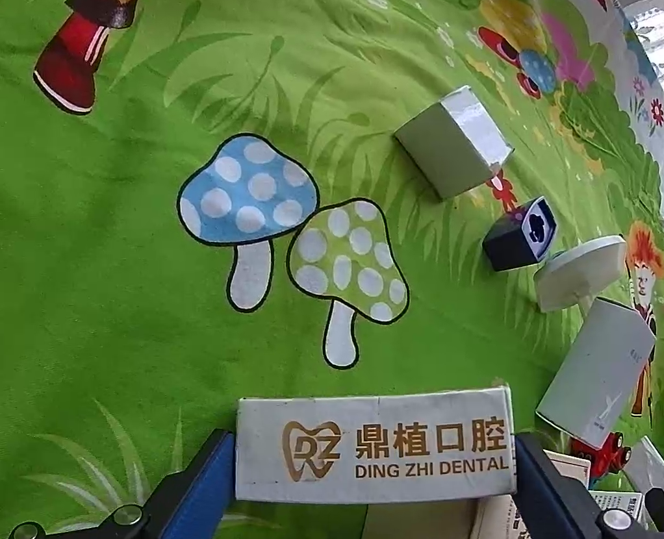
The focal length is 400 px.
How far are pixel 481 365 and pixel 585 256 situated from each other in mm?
91

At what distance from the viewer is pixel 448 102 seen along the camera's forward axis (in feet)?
0.56

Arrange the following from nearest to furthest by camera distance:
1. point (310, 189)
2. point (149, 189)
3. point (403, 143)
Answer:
point (149, 189), point (310, 189), point (403, 143)

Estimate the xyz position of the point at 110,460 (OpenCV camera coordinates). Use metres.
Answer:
(-0.062, 0.049, 0.088)

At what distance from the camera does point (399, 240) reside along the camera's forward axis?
174 mm

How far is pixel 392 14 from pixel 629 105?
38.0 cm

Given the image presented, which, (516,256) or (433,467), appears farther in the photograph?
(516,256)

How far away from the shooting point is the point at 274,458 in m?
0.10

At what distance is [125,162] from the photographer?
11.1 cm

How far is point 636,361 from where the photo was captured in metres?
0.18

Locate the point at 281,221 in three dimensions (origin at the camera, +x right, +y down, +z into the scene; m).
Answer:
(-0.018, -0.017, 0.141)

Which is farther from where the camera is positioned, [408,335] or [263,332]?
[408,335]

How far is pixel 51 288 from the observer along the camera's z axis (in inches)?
3.48

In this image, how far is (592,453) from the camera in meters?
0.21

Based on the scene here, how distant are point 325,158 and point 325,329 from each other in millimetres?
69

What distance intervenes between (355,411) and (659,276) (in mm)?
547

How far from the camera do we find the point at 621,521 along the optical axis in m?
0.05

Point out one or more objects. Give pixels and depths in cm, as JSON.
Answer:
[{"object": "flat round-ended white case", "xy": [580, 273], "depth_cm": 20.5}, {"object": "pale green-white cube box", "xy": [453, 139], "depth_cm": 17.3}, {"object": "tall white box", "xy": [600, 374], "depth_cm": 18.1}]
